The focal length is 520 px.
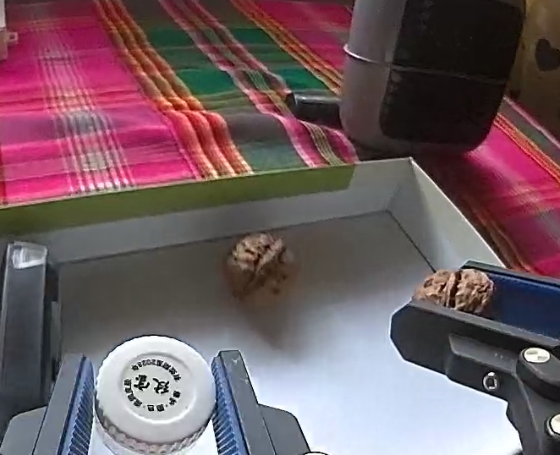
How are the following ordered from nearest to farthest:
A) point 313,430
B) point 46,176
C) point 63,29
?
1. point 313,430
2. point 46,176
3. point 63,29

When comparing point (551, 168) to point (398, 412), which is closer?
point (398, 412)

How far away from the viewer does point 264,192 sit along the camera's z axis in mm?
229

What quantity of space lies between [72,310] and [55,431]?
0.110 meters

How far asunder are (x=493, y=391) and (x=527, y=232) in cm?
21.8

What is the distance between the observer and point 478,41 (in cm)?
28.1

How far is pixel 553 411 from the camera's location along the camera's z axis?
0.320 feet

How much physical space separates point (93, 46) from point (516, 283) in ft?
1.087

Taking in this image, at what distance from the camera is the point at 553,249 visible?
0.303 meters

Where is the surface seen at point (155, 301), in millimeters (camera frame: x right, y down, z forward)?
(-48, 29, 199)

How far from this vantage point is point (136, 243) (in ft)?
0.694

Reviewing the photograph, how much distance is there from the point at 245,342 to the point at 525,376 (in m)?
0.113

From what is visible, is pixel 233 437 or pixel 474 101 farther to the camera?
pixel 474 101

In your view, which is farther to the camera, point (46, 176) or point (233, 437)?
point (46, 176)

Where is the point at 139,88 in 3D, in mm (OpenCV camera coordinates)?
(-89, -91, 322)

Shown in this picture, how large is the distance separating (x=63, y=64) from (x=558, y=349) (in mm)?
337

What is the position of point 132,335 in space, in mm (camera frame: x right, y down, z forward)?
(-54, 40, 184)

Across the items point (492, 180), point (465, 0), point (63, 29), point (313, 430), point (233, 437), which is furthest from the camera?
point (63, 29)

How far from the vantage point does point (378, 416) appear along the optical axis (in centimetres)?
18.7

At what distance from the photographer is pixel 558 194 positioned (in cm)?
36.0

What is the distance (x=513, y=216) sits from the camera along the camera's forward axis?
317mm

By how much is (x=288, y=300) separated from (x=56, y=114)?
0.169m

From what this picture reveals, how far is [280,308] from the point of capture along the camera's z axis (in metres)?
0.213
